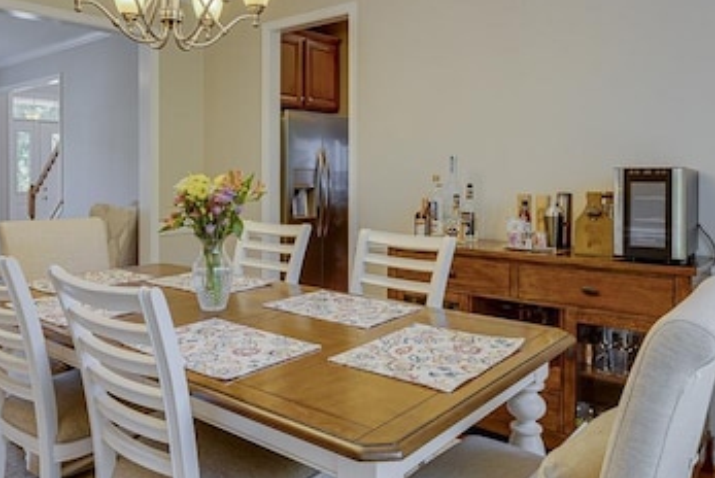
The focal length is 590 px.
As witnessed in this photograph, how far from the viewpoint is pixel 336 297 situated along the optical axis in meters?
2.26

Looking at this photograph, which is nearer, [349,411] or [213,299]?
[349,411]

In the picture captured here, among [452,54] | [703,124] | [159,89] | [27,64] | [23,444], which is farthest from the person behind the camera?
[27,64]

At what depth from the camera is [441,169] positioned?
3297mm

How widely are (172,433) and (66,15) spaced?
10.8 feet

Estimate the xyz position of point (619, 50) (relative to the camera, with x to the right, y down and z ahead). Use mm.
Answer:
(1172, -865, 2753)

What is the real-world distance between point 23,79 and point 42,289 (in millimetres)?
5403

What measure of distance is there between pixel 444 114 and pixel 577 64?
0.72 meters

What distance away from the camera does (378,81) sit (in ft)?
11.5

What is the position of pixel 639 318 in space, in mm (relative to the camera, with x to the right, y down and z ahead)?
(1070, 295, 2414)

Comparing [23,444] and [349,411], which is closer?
[349,411]

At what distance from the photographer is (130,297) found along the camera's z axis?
1.27 metres

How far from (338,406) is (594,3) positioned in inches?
93.8

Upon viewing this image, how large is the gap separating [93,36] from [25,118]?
2783 millimetres

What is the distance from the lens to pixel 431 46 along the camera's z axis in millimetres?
3277

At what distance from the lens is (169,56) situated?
4145 millimetres

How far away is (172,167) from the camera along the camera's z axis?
13.8 feet

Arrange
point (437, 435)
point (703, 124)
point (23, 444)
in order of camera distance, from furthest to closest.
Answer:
point (703, 124), point (23, 444), point (437, 435)

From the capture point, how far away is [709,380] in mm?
1263

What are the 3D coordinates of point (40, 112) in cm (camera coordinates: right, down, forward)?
(-432, -172, 755)

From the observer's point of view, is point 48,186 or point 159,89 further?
point 48,186

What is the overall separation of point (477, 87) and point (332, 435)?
7.91 ft

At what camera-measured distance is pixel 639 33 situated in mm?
2696
